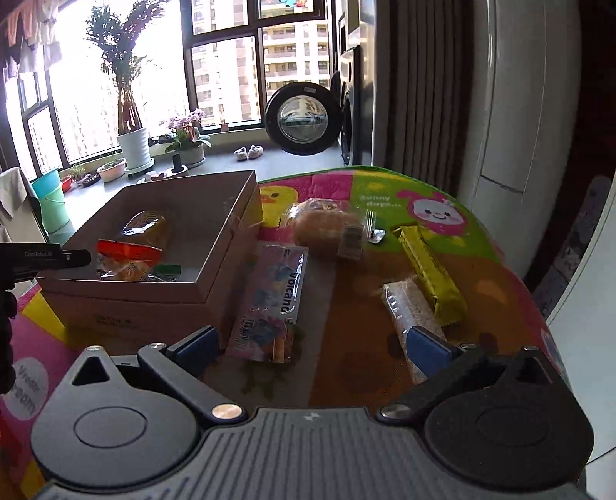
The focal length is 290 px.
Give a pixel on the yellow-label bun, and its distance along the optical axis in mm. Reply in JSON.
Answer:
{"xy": [148, 227], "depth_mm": 288}

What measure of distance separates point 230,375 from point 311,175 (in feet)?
1.193

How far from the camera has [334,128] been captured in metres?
1.710

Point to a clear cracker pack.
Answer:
(404,308)

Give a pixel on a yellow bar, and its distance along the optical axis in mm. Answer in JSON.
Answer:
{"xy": [429, 269], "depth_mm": 237}

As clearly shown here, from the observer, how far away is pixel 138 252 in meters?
0.232

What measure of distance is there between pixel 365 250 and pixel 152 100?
3.002 metres

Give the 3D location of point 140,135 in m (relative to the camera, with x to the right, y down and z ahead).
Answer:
(-1.567, -1.128, 2.089)

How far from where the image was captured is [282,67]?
2172 millimetres

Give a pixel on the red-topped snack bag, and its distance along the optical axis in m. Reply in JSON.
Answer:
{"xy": [129, 256], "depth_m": 0.228}

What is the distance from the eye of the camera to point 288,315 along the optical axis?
216 millimetres

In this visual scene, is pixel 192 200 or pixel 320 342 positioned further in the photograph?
pixel 192 200

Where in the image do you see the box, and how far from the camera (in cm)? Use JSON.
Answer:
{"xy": [216, 250], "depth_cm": 20.0}

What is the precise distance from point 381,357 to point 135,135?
2.749 m

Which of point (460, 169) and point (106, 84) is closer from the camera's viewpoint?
point (460, 169)

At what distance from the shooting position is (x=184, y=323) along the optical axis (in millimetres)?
187

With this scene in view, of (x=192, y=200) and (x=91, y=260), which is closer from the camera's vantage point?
(x=91, y=260)

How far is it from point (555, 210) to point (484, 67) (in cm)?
52.6

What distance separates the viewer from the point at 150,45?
1865mm

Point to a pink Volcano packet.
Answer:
(270, 304)

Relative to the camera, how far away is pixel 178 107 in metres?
2.319

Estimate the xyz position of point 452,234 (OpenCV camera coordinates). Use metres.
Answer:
(0.169, -0.030, 0.315)

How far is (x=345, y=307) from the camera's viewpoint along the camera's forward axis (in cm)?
24.1
